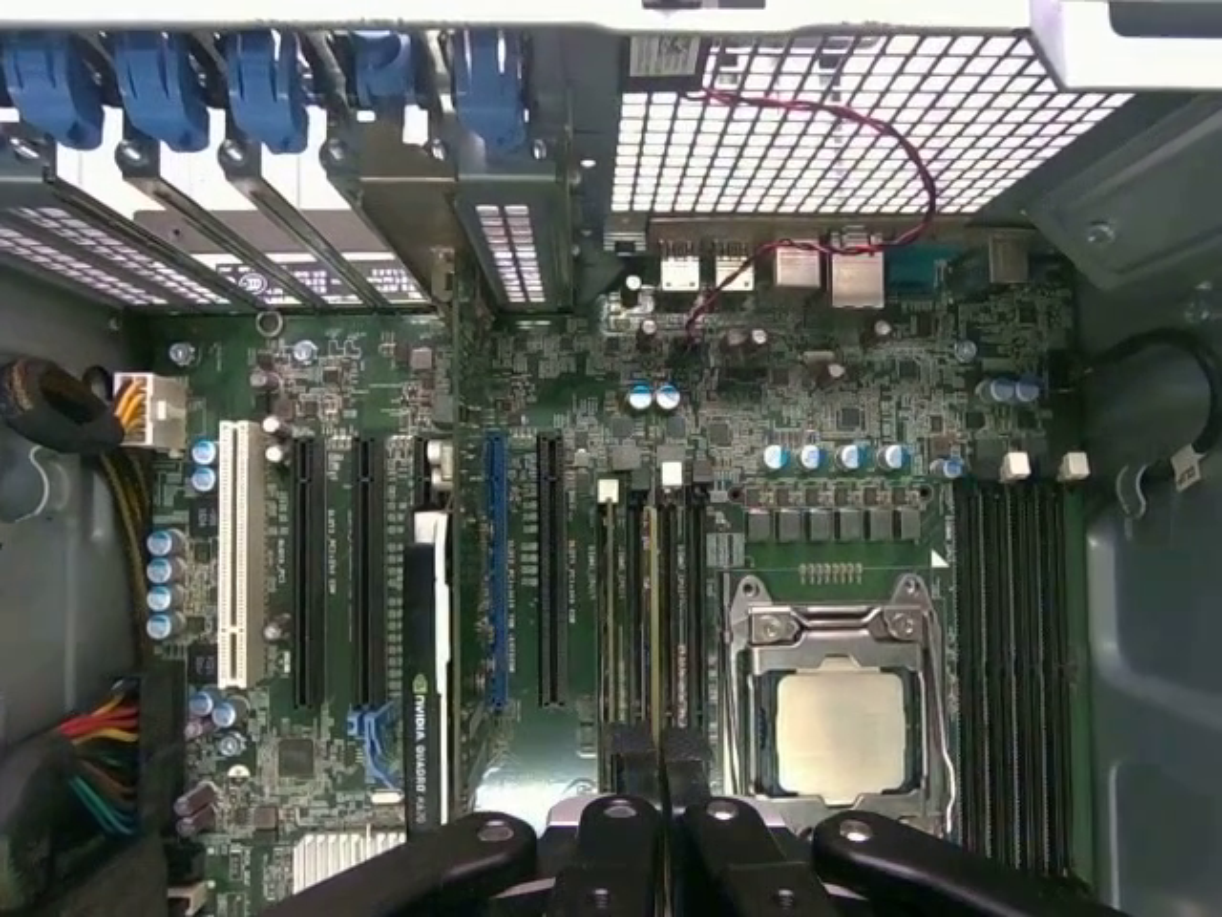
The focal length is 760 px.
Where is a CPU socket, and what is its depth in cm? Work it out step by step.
Position in the image: (841, 734)
Endpoints: (726, 706), (943, 703)
Size in pixels = √((943 − 726)² + (706 − 703)²) = 217 px
True size ≈ 7.4 cm
Depth = focal length × true size / size in pixels = 760 × 7.4 / 217 = 25.9 cm
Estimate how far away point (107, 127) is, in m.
0.148
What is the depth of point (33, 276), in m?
0.208
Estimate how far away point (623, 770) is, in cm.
14.0
